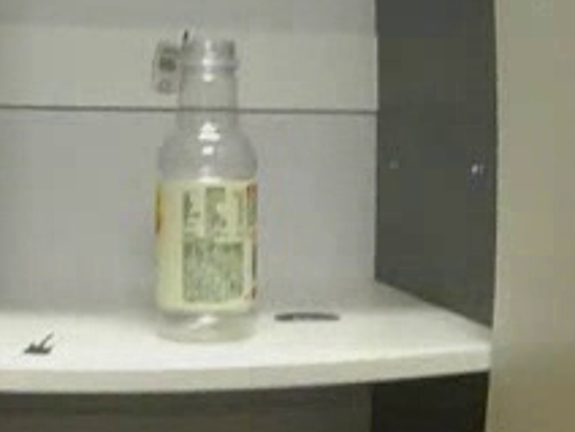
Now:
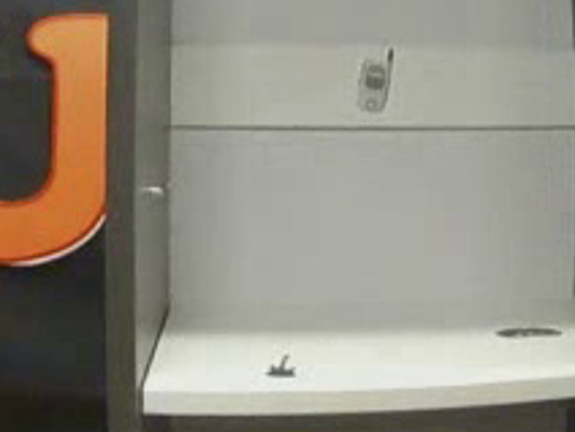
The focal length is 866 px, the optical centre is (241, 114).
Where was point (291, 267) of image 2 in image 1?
[79, 247]
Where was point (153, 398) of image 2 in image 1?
out of view
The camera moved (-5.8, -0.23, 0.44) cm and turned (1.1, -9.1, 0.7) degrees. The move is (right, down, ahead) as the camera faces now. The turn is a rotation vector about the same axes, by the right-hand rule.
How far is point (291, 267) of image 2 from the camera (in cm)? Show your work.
Match in image 1: (79, 247)
Lens distortion: too large to triangulate
Estimated depth ≈ 67.9 cm
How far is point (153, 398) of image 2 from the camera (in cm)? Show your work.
Match in image 1: out of view, so can't triangulate
Estimated depth ≈ 40.7 cm
